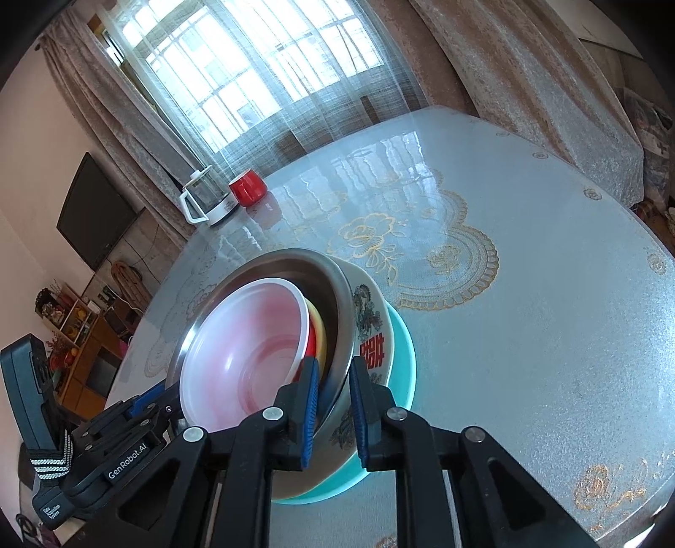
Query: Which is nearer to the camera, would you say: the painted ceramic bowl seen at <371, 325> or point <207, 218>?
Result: painted ceramic bowl seen at <371, 325>
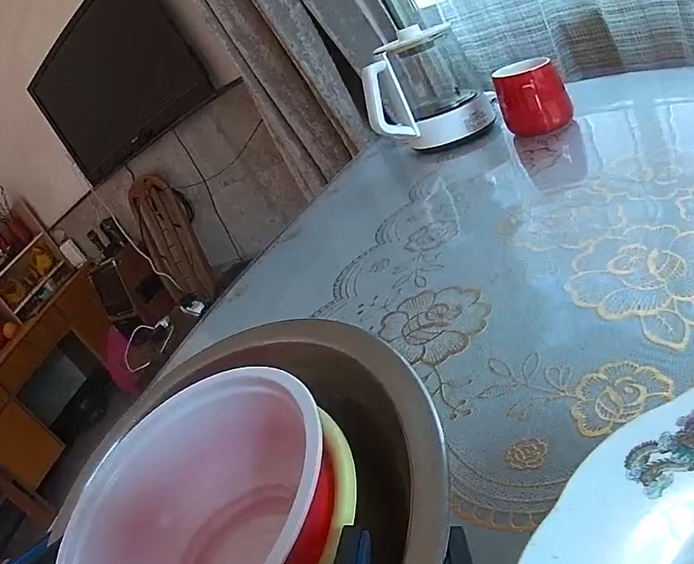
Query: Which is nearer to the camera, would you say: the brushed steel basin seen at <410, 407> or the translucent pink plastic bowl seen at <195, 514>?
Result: brushed steel basin
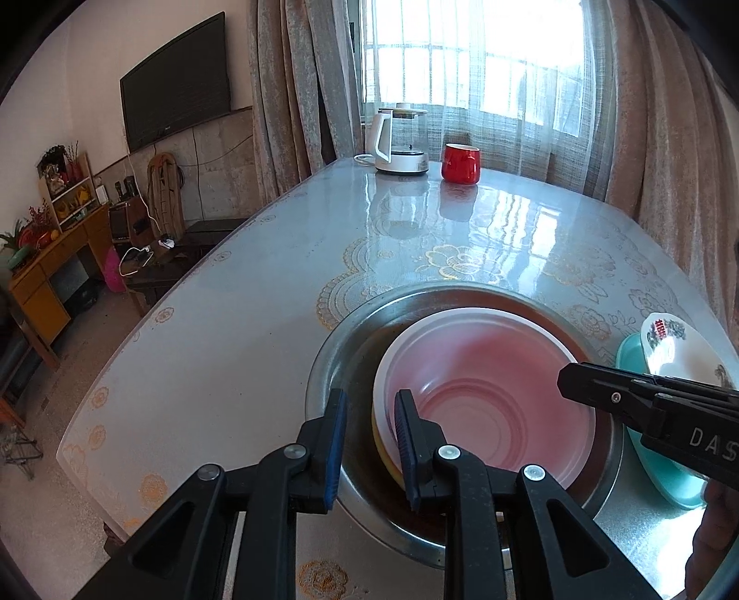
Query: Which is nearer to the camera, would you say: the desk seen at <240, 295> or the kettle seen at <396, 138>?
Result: desk
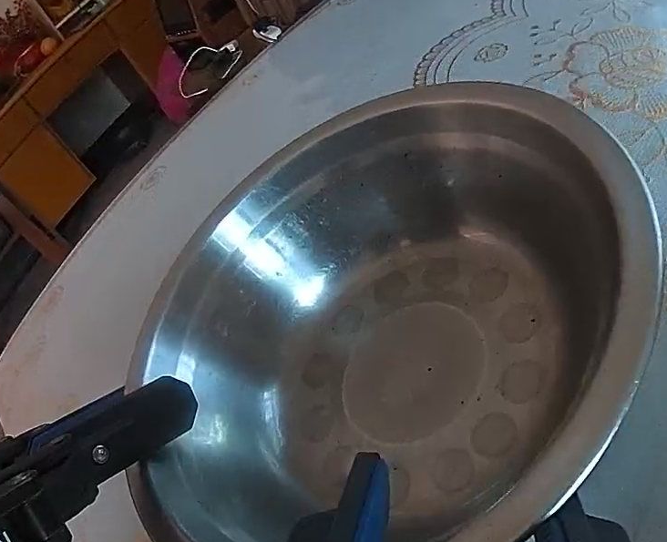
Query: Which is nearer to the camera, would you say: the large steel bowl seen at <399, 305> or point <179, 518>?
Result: point <179, 518>
